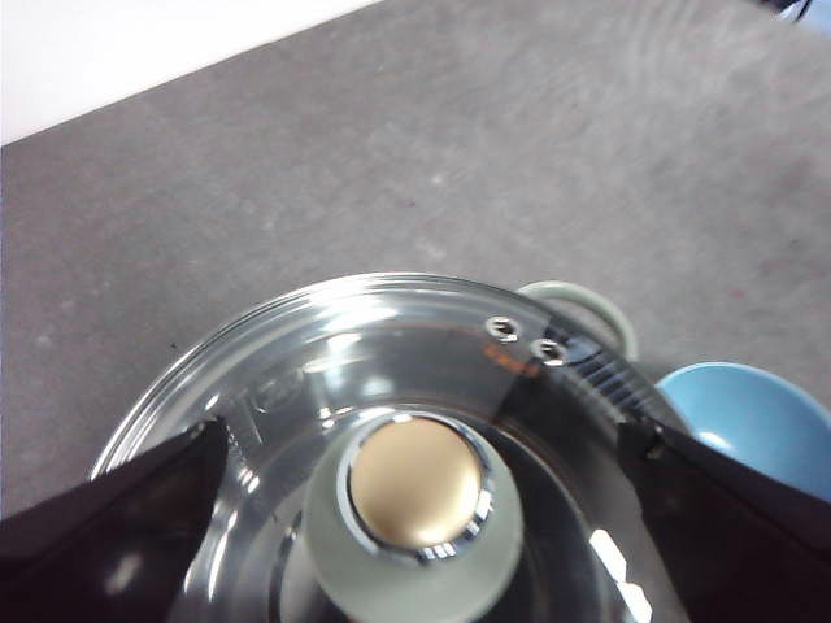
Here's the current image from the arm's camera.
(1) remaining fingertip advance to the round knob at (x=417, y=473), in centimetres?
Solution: 3.2cm
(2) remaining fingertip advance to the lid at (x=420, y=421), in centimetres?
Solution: 4.7cm
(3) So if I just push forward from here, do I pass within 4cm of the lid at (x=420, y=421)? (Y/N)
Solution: Y
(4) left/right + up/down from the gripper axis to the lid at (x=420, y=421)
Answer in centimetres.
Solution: 0.2cm to the left, 2.6cm down
